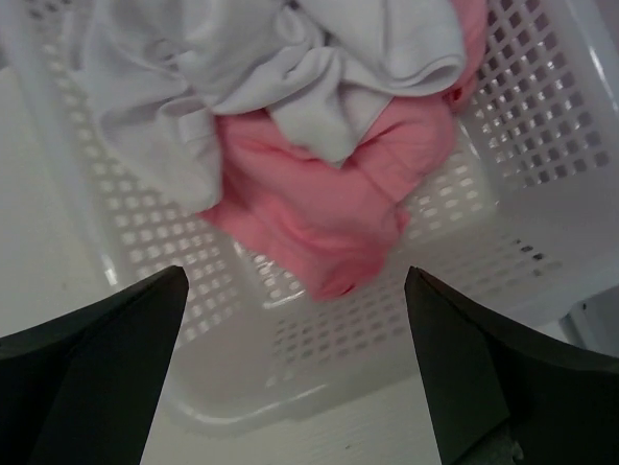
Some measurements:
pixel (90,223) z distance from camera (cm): 21
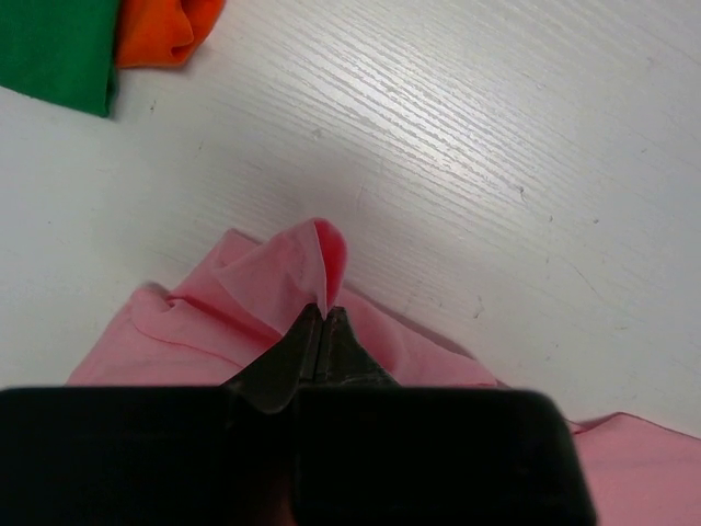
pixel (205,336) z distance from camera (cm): 20
